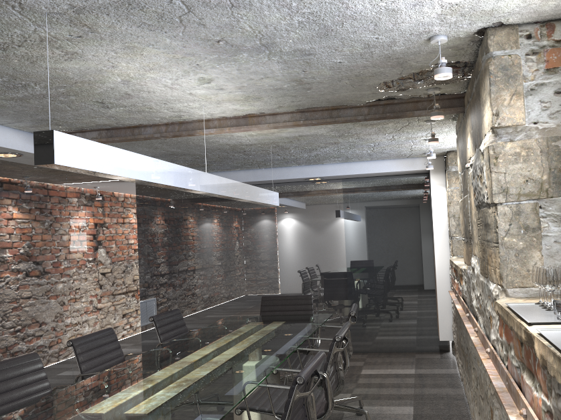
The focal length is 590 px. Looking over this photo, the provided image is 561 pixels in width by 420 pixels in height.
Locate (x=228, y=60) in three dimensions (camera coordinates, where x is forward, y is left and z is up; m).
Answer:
(2.66, 0.23, 0.66)

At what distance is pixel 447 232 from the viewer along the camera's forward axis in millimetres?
6212

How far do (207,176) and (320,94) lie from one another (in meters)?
0.79

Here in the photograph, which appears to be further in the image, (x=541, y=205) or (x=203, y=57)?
(x=203, y=57)

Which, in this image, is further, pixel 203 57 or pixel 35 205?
pixel 35 205

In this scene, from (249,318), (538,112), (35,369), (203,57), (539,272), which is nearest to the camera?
(539,272)

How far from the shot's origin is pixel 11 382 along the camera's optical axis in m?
2.82

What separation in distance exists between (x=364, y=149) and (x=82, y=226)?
304 cm

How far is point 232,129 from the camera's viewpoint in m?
3.84

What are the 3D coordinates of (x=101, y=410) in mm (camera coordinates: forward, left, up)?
(2347, 699, -786)

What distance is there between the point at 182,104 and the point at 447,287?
12.7 ft

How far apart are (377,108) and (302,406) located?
1.89 metres

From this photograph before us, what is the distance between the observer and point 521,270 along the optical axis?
2.29 metres

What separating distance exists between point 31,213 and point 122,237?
1696 millimetres

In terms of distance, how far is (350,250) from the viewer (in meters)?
6.83

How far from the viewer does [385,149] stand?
5.61 m

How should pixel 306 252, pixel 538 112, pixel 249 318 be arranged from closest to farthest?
1. pixel 538 112
2. pixel 249 318
3. pixel 306 252

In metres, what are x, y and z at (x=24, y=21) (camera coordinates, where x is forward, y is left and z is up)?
(2.12, 0.89, 0.66)

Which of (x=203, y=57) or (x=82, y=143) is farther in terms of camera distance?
(x=203, y=57)

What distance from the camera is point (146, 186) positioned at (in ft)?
24.5

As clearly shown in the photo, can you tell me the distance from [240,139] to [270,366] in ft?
7.29

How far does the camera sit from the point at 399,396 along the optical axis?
191 inches

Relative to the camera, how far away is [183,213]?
734cm
